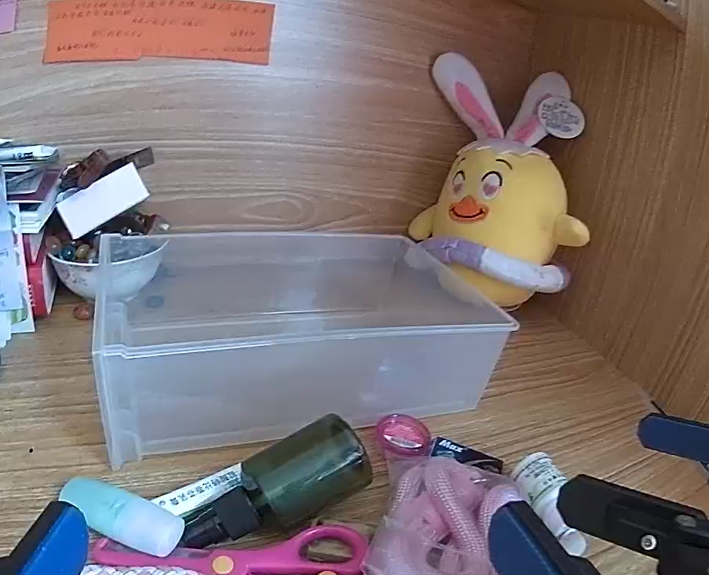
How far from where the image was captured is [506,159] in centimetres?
46.1

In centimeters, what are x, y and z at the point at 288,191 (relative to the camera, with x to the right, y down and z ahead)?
(-6.6, -10.1, 49.6)

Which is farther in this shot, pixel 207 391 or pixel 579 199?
pixel 579 199

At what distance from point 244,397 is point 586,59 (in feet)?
1.65

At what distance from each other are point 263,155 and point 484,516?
1.268 ft

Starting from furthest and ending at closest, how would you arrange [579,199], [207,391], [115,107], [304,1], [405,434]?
1. [579,199]
2. [304,1]
3. [115,107]
4. [405,434]
5. [207,391]

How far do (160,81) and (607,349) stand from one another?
0.51 metres

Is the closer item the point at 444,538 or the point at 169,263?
the point at 444,538

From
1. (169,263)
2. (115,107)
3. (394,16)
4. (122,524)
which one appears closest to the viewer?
(122,524)

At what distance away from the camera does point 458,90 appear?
495mm

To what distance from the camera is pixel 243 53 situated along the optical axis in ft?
1.36

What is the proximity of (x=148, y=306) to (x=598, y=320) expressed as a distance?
1.458 feet

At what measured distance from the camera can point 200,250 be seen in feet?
1.17

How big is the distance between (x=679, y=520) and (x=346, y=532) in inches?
5.69

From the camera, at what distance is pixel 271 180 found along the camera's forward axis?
0.48 meters

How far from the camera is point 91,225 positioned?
0.34 m

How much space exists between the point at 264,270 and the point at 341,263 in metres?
0.07

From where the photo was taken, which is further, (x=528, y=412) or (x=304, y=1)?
(x=304, y=1)

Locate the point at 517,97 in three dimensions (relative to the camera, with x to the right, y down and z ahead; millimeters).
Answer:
(211, -246, 559)

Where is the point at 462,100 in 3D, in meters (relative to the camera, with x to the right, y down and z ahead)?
(0.122, -0.209, 0.498)

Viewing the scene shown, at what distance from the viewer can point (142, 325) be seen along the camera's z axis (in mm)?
354

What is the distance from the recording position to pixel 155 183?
1.409 feet

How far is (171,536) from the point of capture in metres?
0.17
